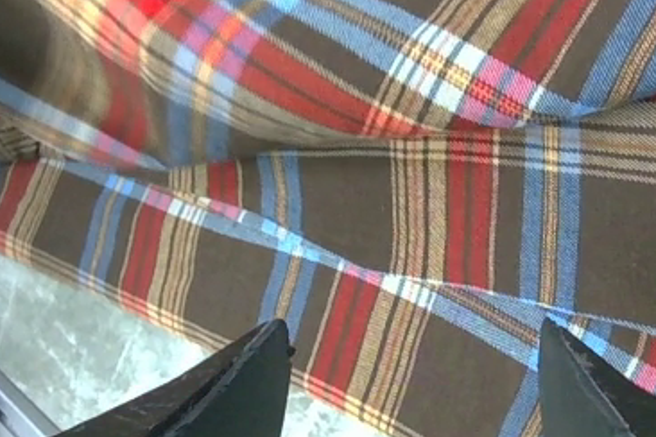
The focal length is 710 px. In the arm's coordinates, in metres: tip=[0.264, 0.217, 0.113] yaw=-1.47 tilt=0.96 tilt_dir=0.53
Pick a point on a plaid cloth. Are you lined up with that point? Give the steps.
Plaid cloth: pixel (398, 90)
Spot straight below the gripper: (566, 301)
Offset right in the picture ≈ -0.044 m
Offset up in the picture ≈ 0.067 m
Picture right, in the arm's axes = (cos(yaw), sin(yaw)) = (cos(-1.47), sin(-1.47)) = (0.101, -0.995)
Picture up, in the arm's axes = (-sin(yaw), cos(yaw)) = (0.995, 0.101)
Move = offset right × picture right + offset up × picture up = -0.044 × (0.101, -0.995) + 0.067 × (0.995, 0.101) = (0.062, 0.051) m
New position = tip + move = (0.264, 0.217) + (0.062, 0.051) = (0.326, 0.268) m
Length of the move = √(0.062² + 0.051²) = 0.080 m
Lined up (within 0.02 m)? 0.080 ≥ 0.02, so no
